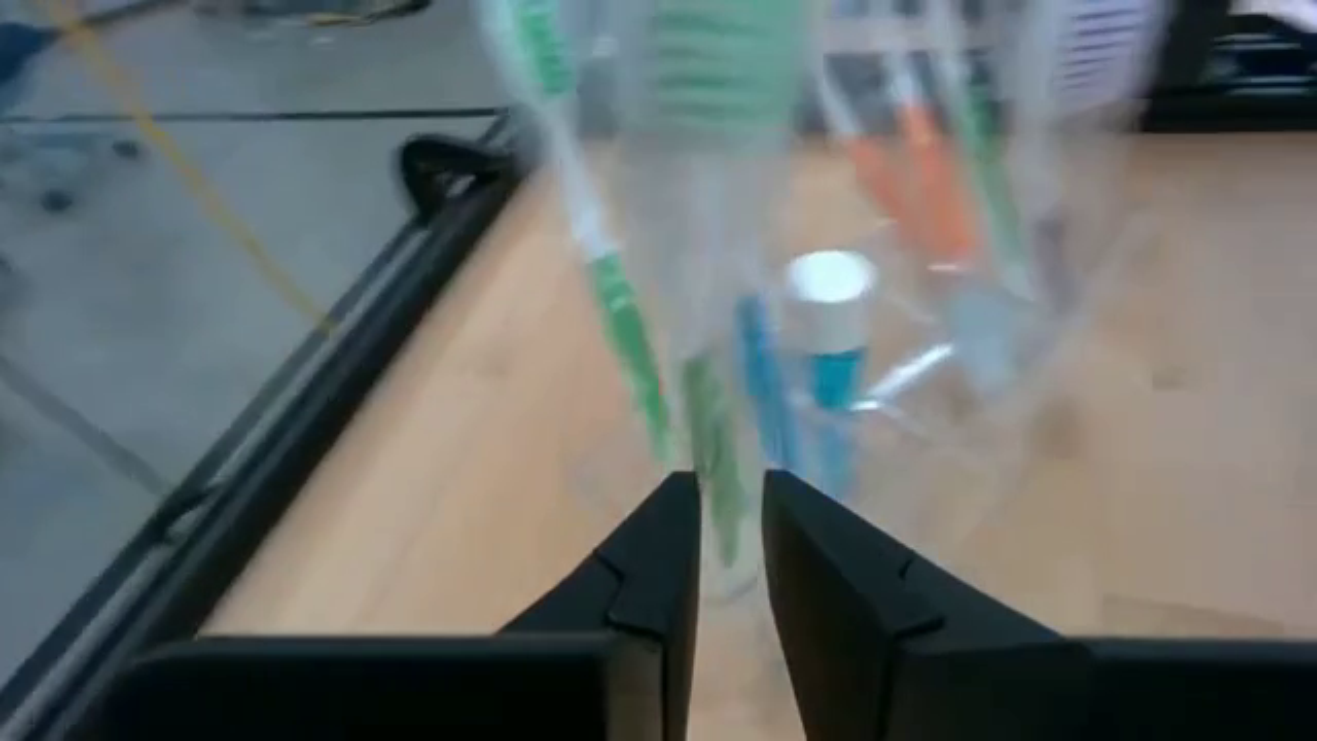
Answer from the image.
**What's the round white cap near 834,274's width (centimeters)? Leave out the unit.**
2.2

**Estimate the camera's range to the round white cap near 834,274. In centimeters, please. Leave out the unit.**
17.8

